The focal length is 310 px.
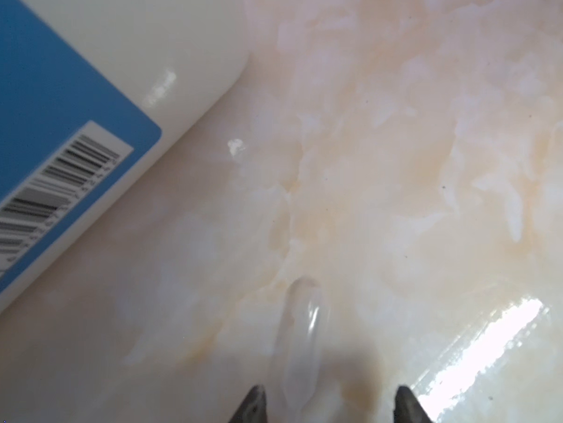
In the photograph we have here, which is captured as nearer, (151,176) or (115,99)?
(115,99)

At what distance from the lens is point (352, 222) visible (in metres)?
0.115

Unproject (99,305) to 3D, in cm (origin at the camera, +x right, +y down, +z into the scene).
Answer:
(-6.3, 3.1, 12.2)

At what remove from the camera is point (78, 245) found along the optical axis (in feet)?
0.415

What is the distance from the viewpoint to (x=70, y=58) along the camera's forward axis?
72mm

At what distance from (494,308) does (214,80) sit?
0.124 meters

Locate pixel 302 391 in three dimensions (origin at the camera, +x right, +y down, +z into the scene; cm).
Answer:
(0.8, 5.9, 10.7)

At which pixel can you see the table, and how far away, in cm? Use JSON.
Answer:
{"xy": [498, 177], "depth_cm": 11.0}

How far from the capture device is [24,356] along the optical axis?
0.400ft

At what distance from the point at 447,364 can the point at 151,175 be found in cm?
12.6

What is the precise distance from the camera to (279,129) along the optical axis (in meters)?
0.125

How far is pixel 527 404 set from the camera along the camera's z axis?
9.5 centimetres

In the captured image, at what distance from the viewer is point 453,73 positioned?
0.120 metres

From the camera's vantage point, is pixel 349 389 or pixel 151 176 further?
pixel 151 176

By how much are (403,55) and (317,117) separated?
43mm

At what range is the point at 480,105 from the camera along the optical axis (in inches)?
4.57

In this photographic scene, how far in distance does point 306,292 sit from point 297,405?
3.6 centimetres

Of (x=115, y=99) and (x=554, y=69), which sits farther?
(x=554, y=69)

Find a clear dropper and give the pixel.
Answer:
(302, 328)
